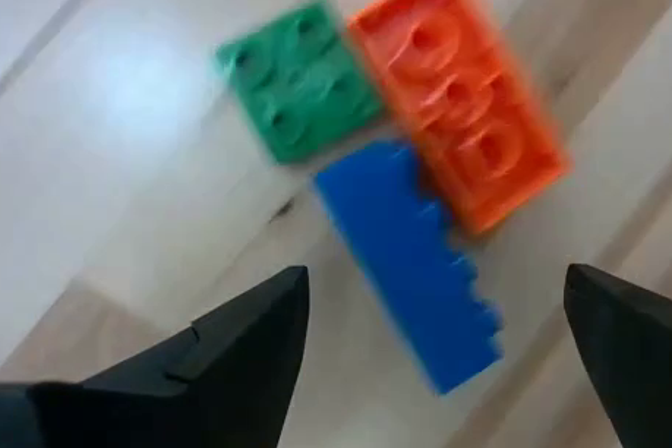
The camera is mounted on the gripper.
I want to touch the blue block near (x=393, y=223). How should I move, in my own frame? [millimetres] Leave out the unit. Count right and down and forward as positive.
(-10, -13, +9)
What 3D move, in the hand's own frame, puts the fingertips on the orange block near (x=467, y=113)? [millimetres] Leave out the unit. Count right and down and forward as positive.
(+9, -36, +27)
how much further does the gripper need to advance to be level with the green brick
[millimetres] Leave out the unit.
23
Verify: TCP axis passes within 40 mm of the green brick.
no
